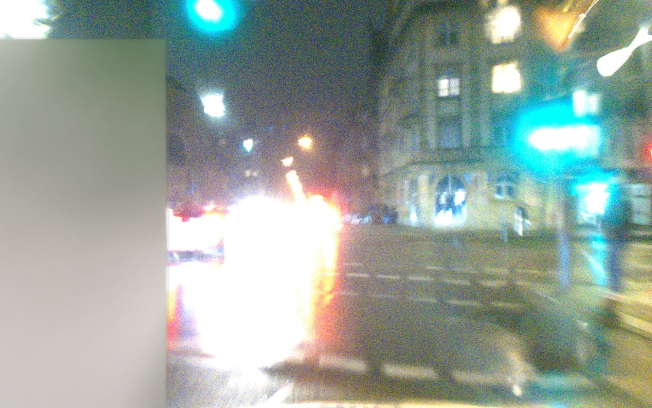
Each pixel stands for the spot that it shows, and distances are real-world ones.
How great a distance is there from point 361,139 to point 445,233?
122 feet

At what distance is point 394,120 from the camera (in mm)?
52110

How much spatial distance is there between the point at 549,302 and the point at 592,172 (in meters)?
32.7

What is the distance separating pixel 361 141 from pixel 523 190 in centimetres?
3944

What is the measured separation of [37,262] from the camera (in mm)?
6630

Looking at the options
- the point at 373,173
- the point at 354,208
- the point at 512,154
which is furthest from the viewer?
the point at 373,173

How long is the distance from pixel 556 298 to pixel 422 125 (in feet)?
110

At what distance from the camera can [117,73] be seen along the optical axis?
218ft

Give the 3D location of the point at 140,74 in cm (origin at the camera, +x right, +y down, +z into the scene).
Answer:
(-2455, -1551, 7069)

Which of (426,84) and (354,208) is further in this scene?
(354,208)

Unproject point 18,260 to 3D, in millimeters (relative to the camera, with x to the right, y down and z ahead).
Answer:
(-3462, 630, 6074)

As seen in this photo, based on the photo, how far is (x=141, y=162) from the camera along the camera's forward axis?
53.4 meters

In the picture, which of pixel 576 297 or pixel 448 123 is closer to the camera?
pixel 576 297

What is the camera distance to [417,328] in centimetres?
651

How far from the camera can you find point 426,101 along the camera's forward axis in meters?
41.0

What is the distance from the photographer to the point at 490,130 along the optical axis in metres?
39.3

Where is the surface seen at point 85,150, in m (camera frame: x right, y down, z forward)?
(-30.04, -5.82, 66.87)

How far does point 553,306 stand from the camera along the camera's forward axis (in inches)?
306

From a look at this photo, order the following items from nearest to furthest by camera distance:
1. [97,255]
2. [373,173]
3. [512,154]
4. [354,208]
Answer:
[97,255]
[512,154]
[354,208]
[373,173]

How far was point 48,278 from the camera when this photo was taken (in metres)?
6.66

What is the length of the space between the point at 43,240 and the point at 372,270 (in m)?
6.53

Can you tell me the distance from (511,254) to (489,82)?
465 inches
